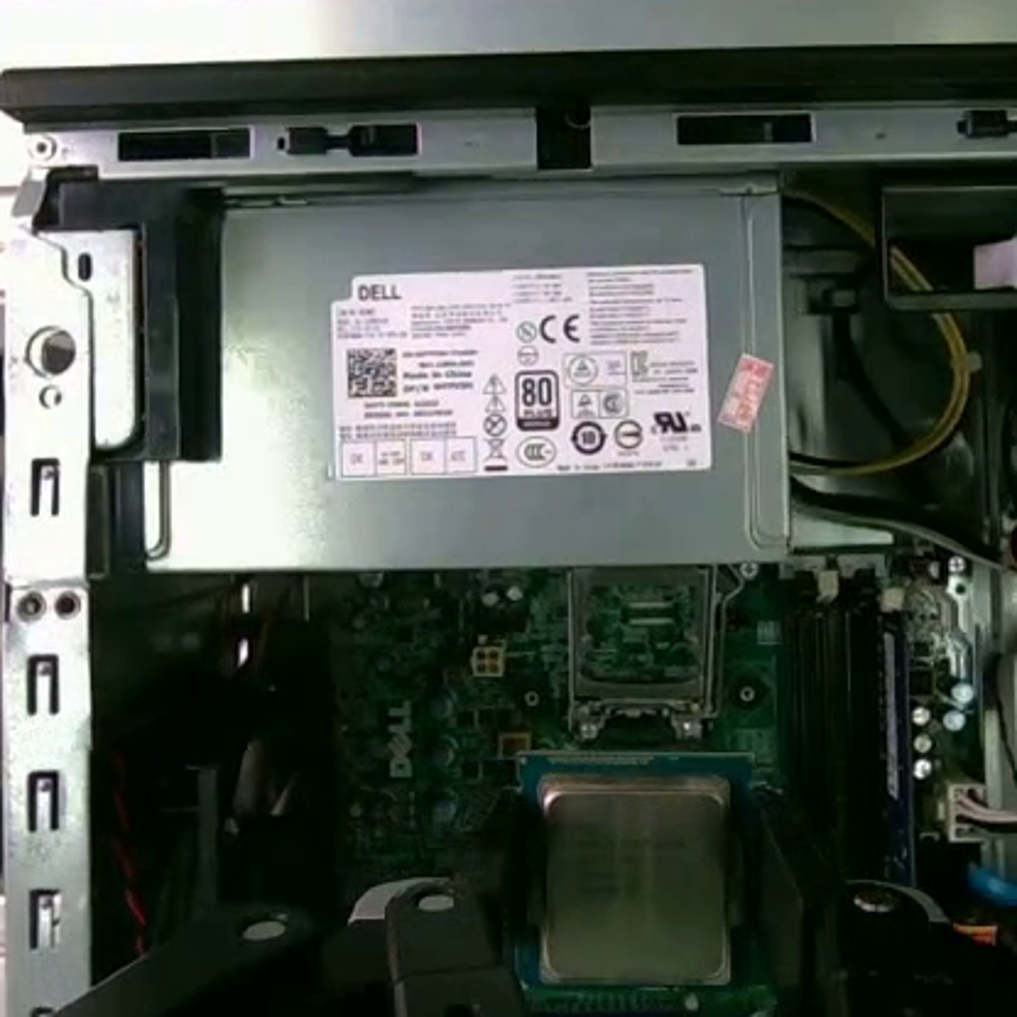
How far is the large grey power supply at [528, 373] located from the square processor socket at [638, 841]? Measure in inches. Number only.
4
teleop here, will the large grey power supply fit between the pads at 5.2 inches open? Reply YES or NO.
YES
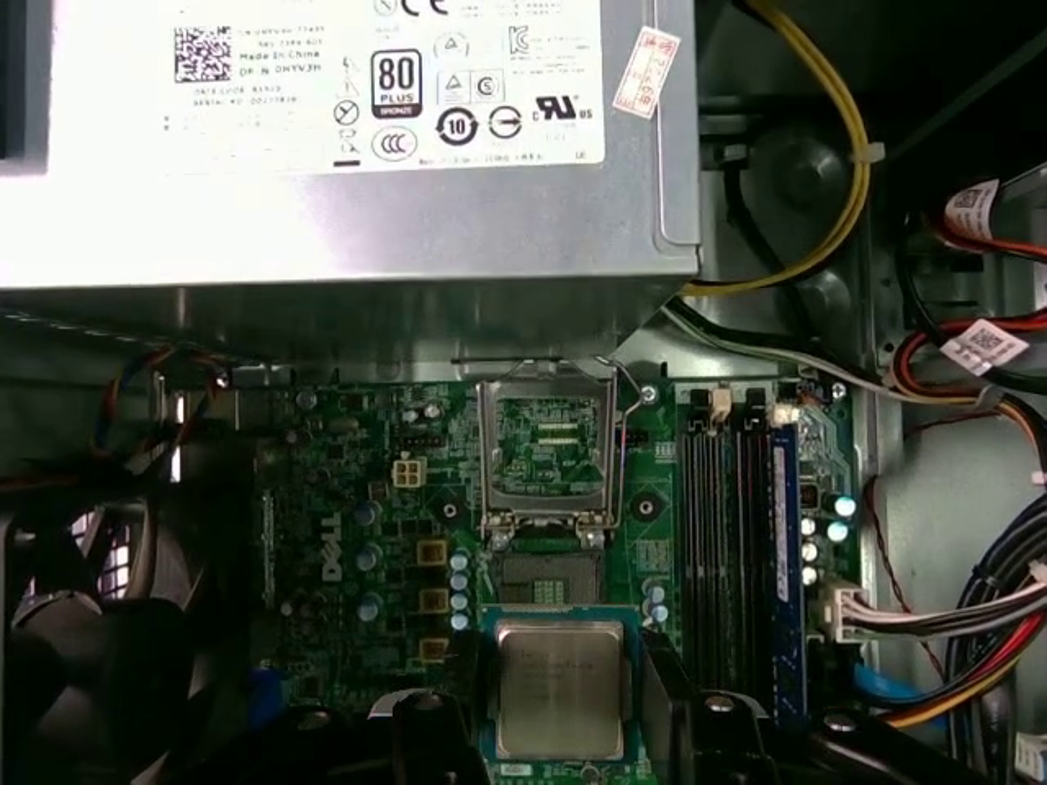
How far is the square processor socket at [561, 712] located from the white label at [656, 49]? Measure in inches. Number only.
5
